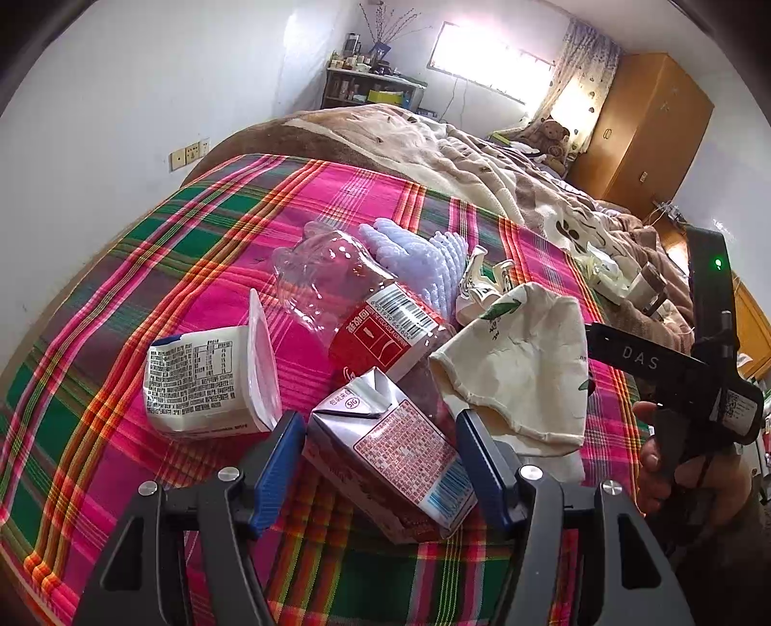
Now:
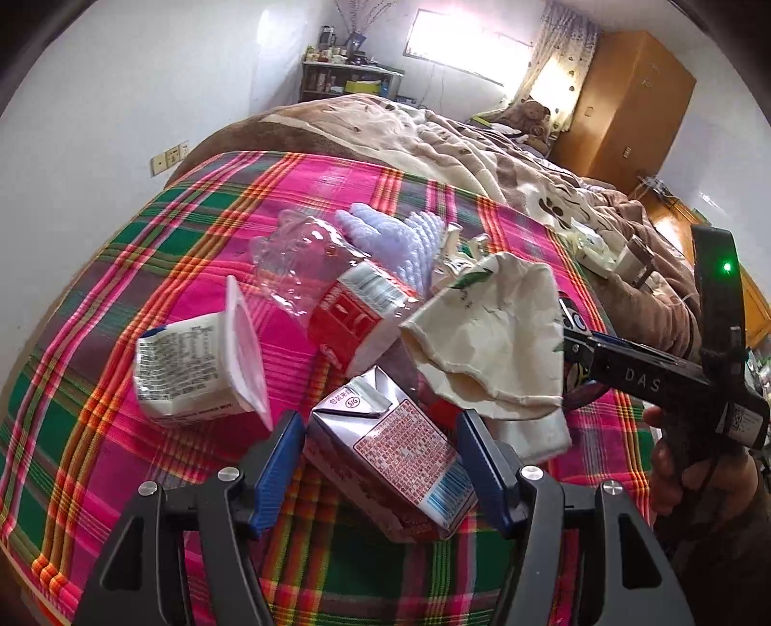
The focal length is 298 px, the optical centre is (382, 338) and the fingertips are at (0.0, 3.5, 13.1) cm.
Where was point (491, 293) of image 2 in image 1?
[518, 324]
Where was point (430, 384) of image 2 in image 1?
[451, 412]
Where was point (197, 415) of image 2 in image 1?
[209, 433]
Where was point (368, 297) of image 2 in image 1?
[396, 323]
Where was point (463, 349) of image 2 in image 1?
[488, 381]
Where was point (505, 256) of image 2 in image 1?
[533, 287]
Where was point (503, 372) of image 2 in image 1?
[526, 406]
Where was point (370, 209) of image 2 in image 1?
[395, 226]
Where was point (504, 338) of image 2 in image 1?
[529, 371]
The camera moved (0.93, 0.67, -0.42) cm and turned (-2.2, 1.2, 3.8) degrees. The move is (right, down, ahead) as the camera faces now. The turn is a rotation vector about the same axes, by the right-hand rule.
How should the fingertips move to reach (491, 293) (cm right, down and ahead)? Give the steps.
In image 1: (518, 324)
Lens distortion: too large to triangulate
Depth by eye ≈ 14.8 cm
Right of the camera ≈ 5.8 cm
Down from the camera ≈ -2.3 cm
Offset = (right, down, depth) - fingertips = (5.8, -2.3, 14.8) - (0.0, 3.5, 13.1) = (5.8, -5.8, 1.7) cm
Between the fingers? no
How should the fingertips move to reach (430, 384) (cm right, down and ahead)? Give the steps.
In image 1: (451, 412)
Lens distortion: too large to triangulate
Depth by eye ≈ 12.8 cm
Right of the camera = (x - centre x) × depth / focal length = (430 - 382) × 12.8 / 298 = 2.1 cm
Down from the camera = (y - centre y) × depth / focal length = (384 - 338) × 12.8 / 298 = 2.0 cm
Offset = (right, down, depth) - fingertips = (2.1, 2.0, 12.8) - (0.0, 3.5, 13.1) = (2.1, -1.5, -0.3) cm
Between the fingers? maybe
